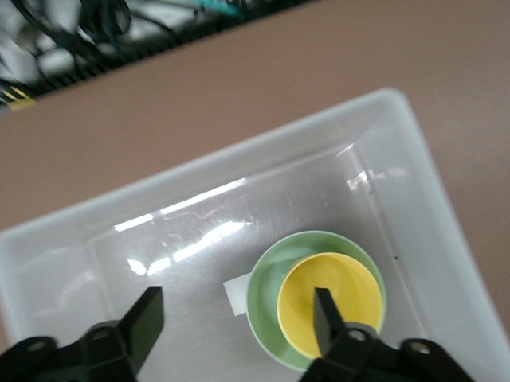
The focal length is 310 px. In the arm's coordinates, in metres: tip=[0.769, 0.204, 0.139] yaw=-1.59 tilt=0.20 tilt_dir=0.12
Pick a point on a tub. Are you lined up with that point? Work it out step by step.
Tub: at (48, 263)
Spot straight below the gripper: (250, 278)
Gap right in the picture ≈ -0.176 m
Gap up in the picture ≈ 0.016 m
Picture right, in the arm's axes = (cos(yaw), sin(yaw)) = (cos(-1.59), sin(-1.59)) = (-0.019, -1.000)
Picture up, in the arm's axes = (-sin(yaw), cos(yaw)) = (1.000, -0.019)
Move = gap right · picture right + gap up · picture up = -0.176 · (-0.019, -1.000) + 0.016 · (1.000, -0.019) = (0.019, 0.176) m
Target = tip + move = (0.769, 0.204) + (0.019, 0.176) = (0.788, 0.380) m
Distance to move = √(0.019² + 0.176²) = 0.177 m
Lined up (within 0.02 m)? 0.177 ≥ 0.02, so no
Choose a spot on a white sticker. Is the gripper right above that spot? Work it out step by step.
White sticker: at (237, 294)
Spot straight below the gripper: (250, 278)
Gap right in the picture ≈ -0.016 m
Gap up in the picture ≈ -0.023 m
Picture right, in the arm's axes = (cos(yaw), sin(yaw)) = (cos(-1.59), sin(-1.59)) = (-0.019, -1.000)
Picture up, in the arm's axes = (-sin(yaw), cos(yaw)) = (1.000, -0.019)
Move = gap right · picture right + gap up · picture up = -0.016 · (-0.019, -1.000) + (-0.023) · (1.000, -0.019) = (-0.023, 0.016) m
Target = tip + move = (0.769, 0.204) + (-0.023, 0.016) = (0.746, 0.220) m
Distance to move = √((-0.023)² + 0.016²) = 0.028 m
Lined up (within 0.02 m)? 0.028 ≥ 0.02, so no
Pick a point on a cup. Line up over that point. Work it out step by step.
Cup: at (351, 278)
Spot straight below the gripper: (250, 278)
Gap right in the picture ≈ 0.083 m
Gap up in the picture ≈ 0.002 m
Picture right, in the arm's axes = (cos(yaw), sin(yaw)) = (cos(-1.59), sin(-1.59)) = (-0.019, -1.000)
Picture up, in the arm's axes = (-sin(yaw), cos(yaw)) = (1.000, -0.019)
Move = gap right · picture right + gap up · picture up = 0.083 · (-0.019, -1.000) + 0.002 · (1.000, -0.019) = (0.000, -0.083) m
Target = tip + move = (0.769, 0.204) + (0.000, -0.083) = (0.769, 0.121) m
Distance to move = √(0.000² + (-0.083)²) = 0.083 m
Lined up before moving (within 0.02 m)? 0.083 ≥ 0.02, so no
